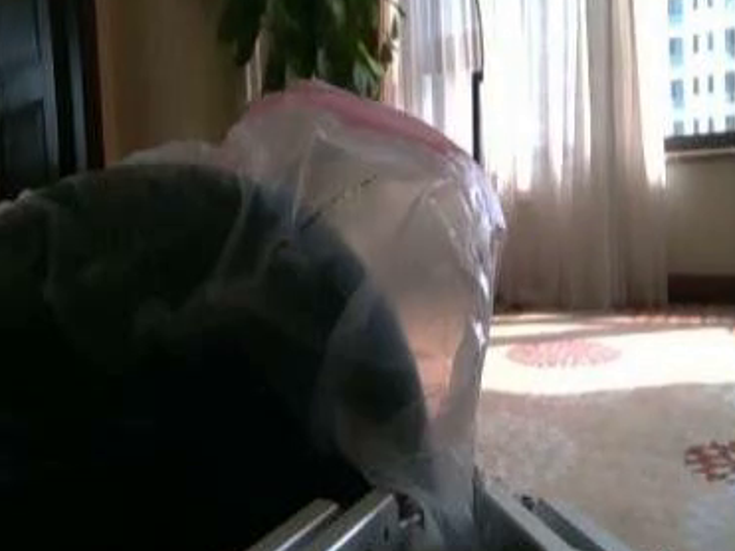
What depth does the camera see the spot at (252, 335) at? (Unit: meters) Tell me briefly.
0.20 meters.
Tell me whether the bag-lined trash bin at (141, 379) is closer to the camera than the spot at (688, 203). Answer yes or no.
Yes
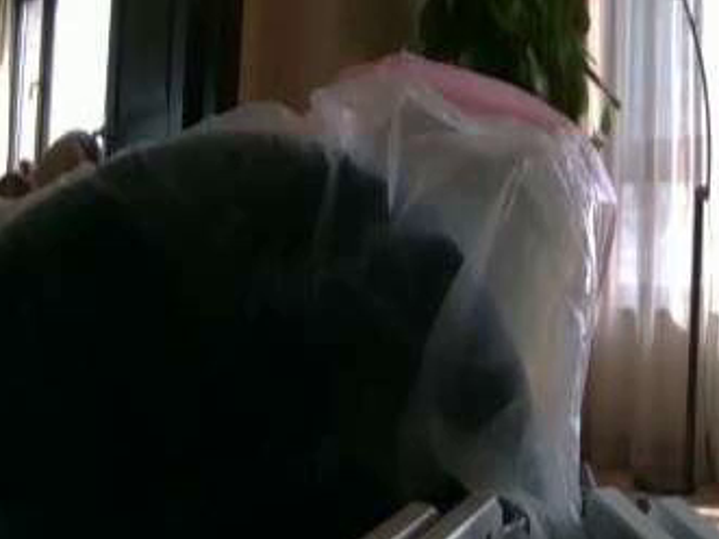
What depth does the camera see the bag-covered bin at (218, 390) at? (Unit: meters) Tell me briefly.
0.21 meters.
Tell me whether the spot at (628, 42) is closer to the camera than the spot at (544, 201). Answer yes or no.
No
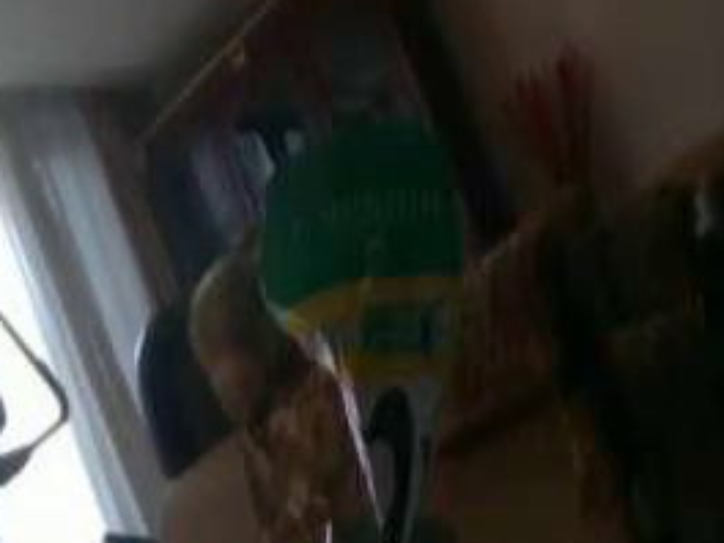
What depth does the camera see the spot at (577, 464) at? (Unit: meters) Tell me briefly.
1.53 meters.
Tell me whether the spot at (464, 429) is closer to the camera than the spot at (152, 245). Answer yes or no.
Yes
